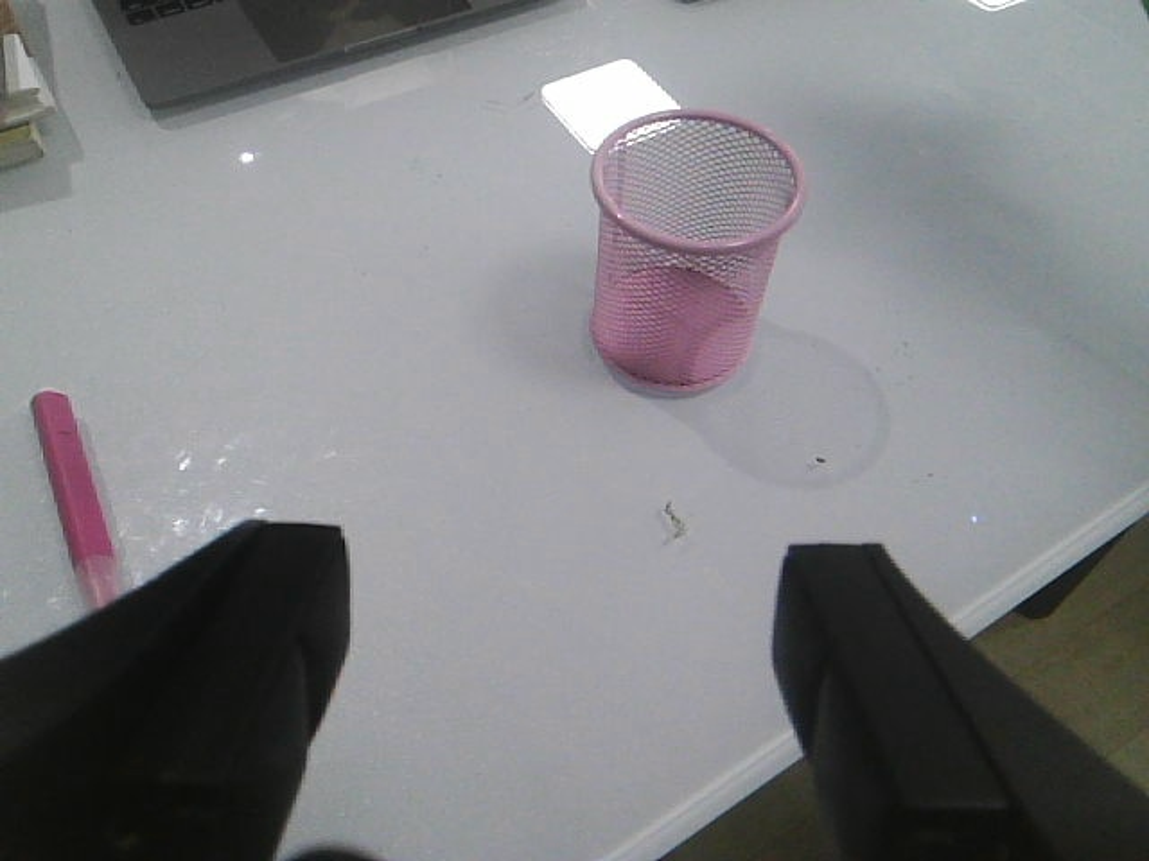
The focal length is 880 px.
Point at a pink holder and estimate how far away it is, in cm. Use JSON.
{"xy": [701, 192], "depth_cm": 41.1}
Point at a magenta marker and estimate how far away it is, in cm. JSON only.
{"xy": [78, 503], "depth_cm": 36.5}
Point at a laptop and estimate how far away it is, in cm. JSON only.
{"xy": [185, 49], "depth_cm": 56.1}
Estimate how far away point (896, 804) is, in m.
0.07
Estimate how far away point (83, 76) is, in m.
0.56
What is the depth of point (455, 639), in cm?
34.6
